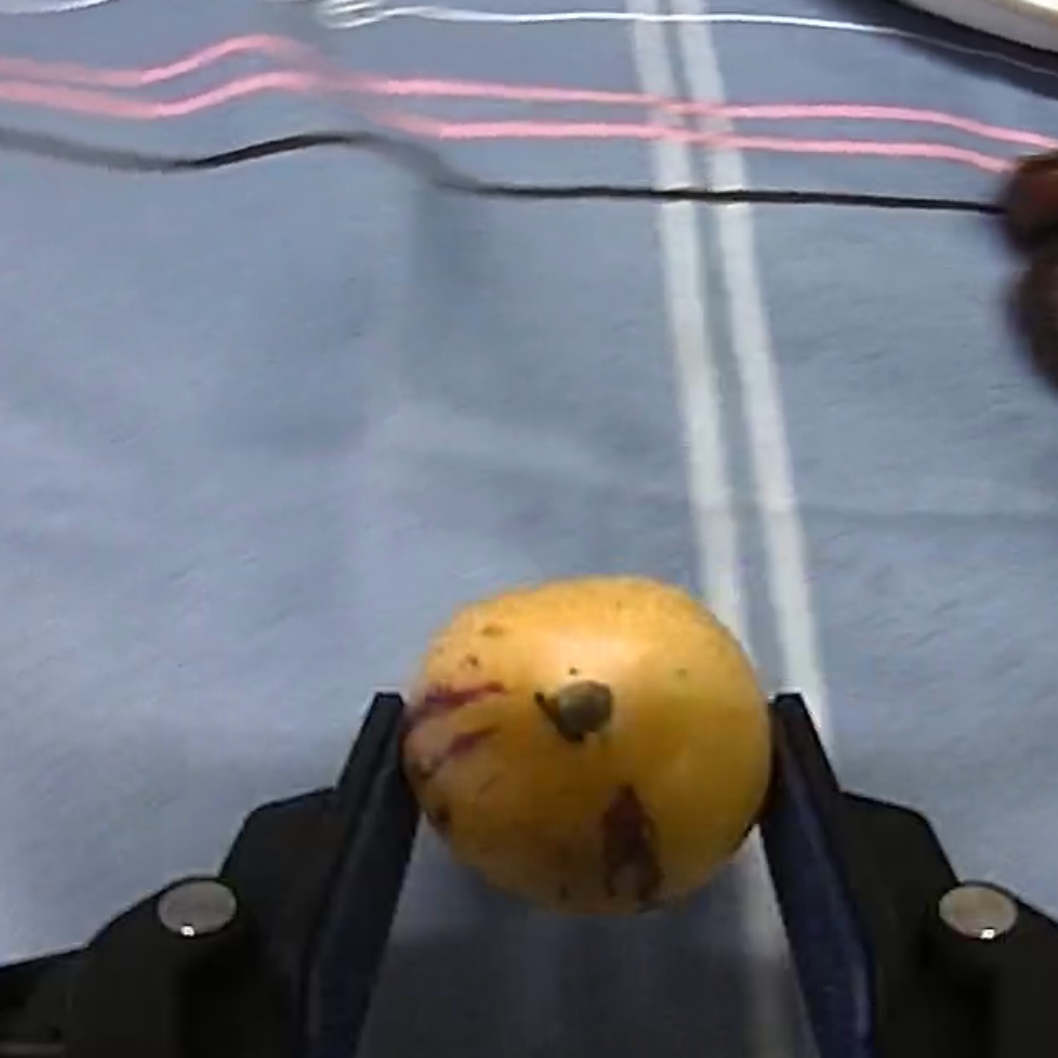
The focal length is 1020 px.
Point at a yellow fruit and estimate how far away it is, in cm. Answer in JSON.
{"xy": [587, 725], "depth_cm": 9.9}
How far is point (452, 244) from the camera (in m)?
0.219
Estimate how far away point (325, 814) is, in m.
0.091
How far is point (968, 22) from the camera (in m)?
0.262
